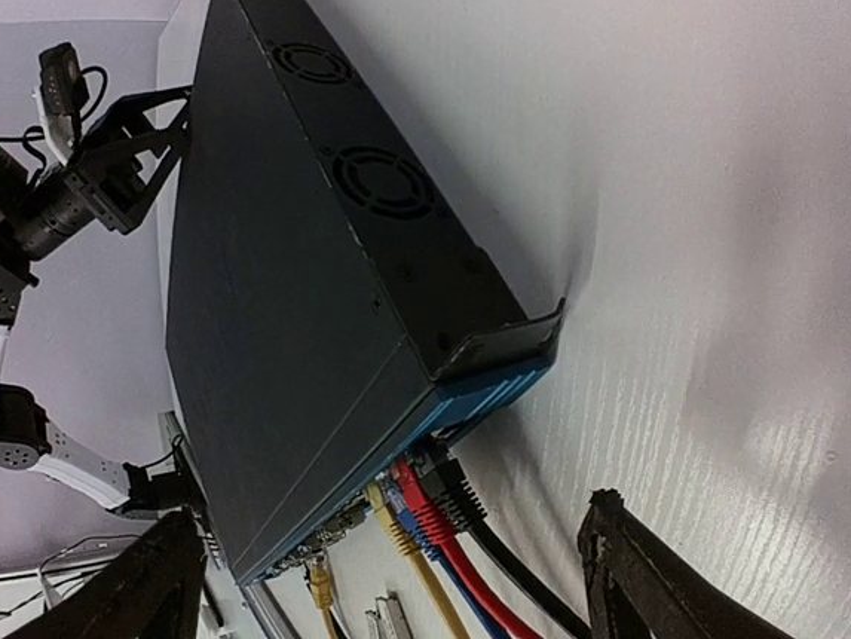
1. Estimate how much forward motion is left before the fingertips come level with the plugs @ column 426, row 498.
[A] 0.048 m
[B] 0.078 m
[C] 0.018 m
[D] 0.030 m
A
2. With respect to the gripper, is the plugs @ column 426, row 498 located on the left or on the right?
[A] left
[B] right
B
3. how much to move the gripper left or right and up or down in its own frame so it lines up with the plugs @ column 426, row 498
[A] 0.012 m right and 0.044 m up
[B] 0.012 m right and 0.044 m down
B
